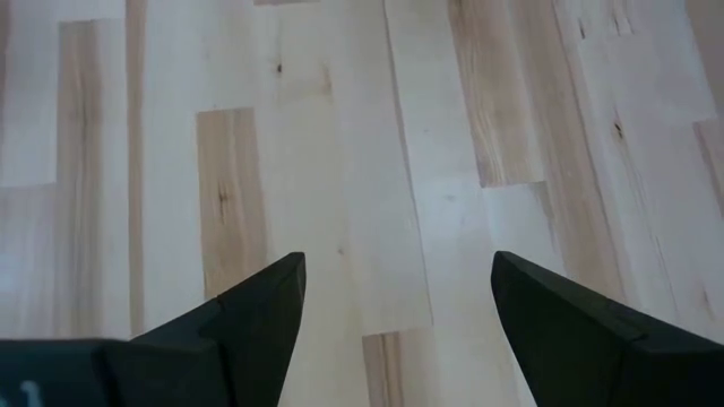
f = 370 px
What's the camera's distance to the point at (381, 295) (cm)? 22.4 cm
camera to the point at (578, 265) distance pls
Answer in cm. 23.1 cm
depth of the point at (614, 67)
Answer in cm. 25.7 cm
